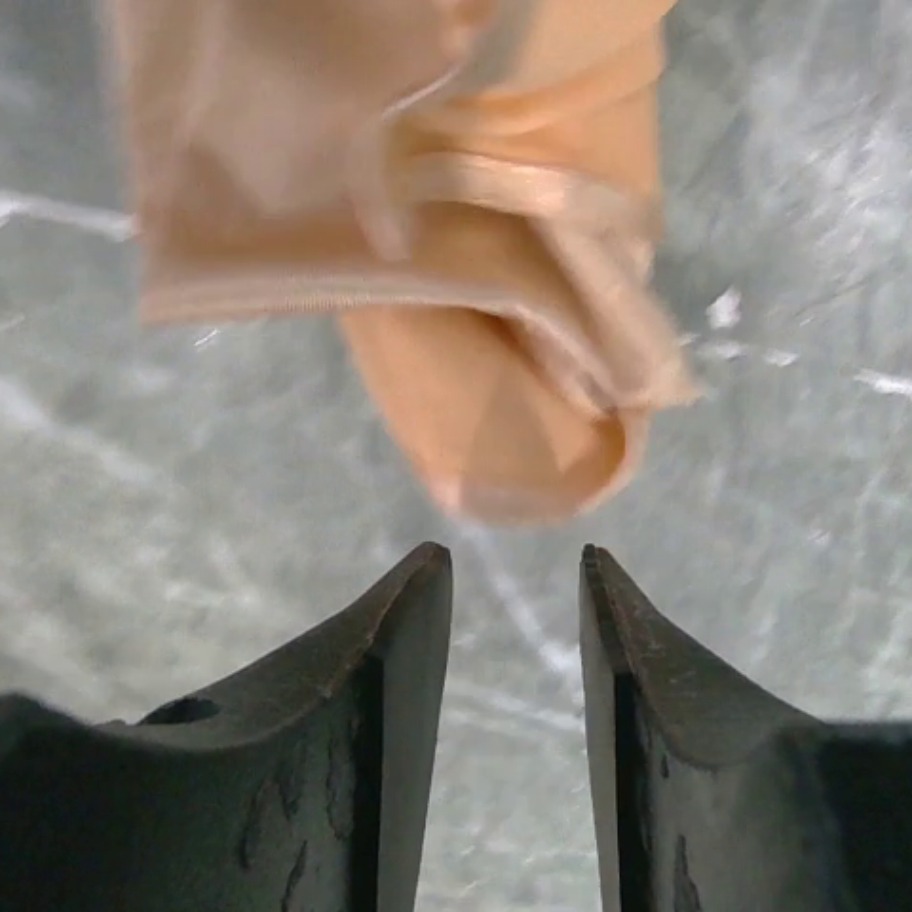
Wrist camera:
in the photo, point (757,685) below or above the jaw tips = below
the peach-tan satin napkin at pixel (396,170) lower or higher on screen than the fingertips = higher
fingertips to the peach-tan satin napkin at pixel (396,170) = 6.9 centimeters
